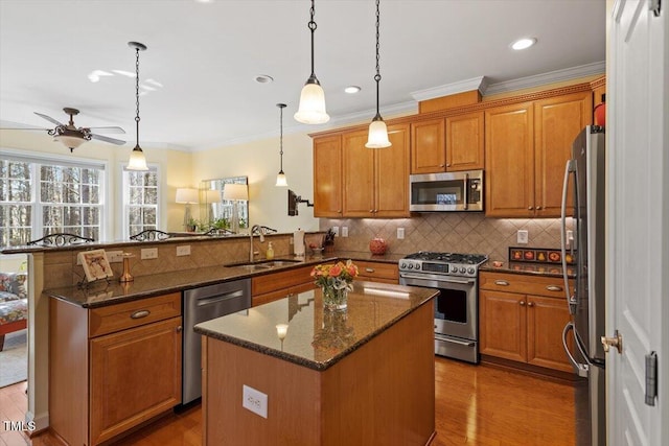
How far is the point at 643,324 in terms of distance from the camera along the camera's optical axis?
2.84 feet

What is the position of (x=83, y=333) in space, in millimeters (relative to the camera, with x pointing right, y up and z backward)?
(-1450, -639, -1979)

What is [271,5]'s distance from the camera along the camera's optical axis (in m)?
2.37

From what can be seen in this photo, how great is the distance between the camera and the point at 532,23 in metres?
2.55

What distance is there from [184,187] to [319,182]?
12.1ft

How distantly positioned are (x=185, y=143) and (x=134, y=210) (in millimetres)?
1612

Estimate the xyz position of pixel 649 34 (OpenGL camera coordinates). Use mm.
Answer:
(747, 446, -814)

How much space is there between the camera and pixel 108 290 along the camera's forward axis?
88.8 inches

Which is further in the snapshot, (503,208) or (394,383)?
(503,208)

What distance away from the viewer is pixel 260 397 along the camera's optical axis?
1.31 metres

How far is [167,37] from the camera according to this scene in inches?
110

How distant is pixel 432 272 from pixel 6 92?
5.30 meters

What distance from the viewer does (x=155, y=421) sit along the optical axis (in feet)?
7.73

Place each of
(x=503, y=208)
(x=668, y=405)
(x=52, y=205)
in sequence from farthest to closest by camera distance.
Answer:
1. (x=52, y=205)
2. (x=503, y=208)
3. (x=668, y=405)

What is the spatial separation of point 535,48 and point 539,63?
33 cm

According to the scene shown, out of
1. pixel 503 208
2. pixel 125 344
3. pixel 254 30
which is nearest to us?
pixel 125 344

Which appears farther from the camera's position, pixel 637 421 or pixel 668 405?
pixel 637 421

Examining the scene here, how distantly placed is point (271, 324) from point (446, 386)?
2020 millimetres

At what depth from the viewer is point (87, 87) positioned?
3.90 meters

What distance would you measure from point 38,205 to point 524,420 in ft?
23.1

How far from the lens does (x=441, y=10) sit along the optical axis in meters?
2.39

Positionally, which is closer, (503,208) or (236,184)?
(503,208)

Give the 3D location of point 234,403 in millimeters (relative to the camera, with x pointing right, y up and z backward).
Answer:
(-406, -736, -1397)
